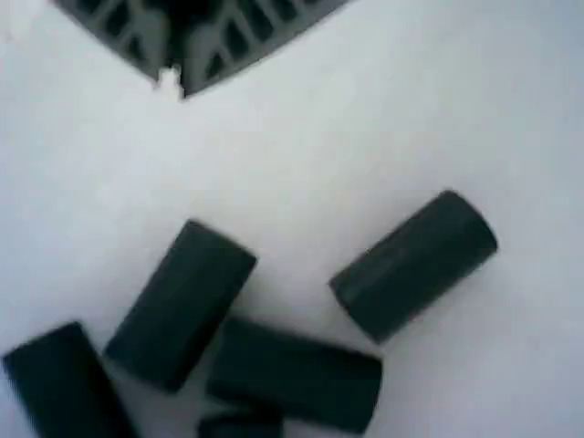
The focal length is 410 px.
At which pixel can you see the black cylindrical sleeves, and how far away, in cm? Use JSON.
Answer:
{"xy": [182, 306], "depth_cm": 18.5}

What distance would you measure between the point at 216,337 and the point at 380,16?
191mm

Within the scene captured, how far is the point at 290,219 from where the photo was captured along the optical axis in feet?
0.73

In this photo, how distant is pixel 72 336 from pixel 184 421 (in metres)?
0.07

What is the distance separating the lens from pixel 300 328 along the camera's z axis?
0.22m

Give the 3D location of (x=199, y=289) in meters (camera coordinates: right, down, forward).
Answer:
(-0.046, 0.032, 0.186)

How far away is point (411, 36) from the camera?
22.4cm

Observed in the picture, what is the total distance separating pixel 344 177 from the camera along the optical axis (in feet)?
0.73

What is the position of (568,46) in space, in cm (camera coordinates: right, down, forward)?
(14.9, -9.7, 23.0)

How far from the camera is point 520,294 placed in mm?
232

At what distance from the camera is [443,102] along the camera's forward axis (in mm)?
226

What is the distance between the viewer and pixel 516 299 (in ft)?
0.76

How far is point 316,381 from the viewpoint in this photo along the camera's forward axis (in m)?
0.19

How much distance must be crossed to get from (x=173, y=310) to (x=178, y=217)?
54 millimetres

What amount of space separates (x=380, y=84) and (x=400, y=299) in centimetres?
11.5
